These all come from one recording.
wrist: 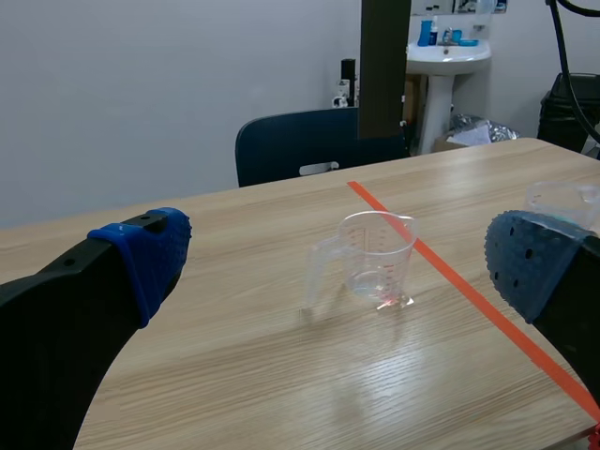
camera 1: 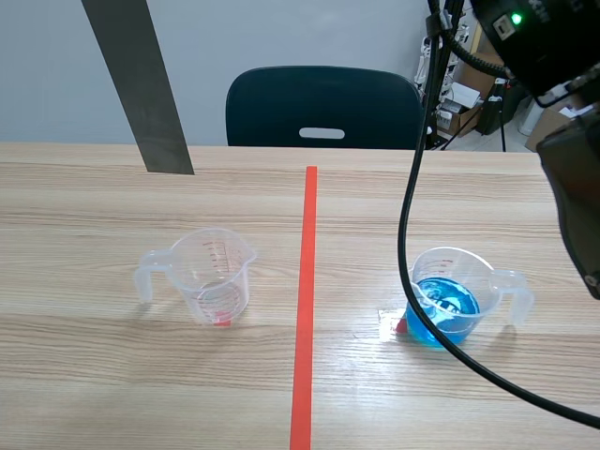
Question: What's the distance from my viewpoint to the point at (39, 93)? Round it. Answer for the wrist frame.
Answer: 0.84 metres

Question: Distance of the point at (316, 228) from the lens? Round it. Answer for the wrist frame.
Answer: 0.61 metres

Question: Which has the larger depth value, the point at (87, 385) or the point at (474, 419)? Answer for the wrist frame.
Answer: the point at (474, 419)

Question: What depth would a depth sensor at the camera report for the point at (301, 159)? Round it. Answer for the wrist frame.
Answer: 0.95 metres

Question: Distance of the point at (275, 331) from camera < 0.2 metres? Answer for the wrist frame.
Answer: no

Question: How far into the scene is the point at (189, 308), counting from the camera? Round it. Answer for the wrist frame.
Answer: 0.46 metres

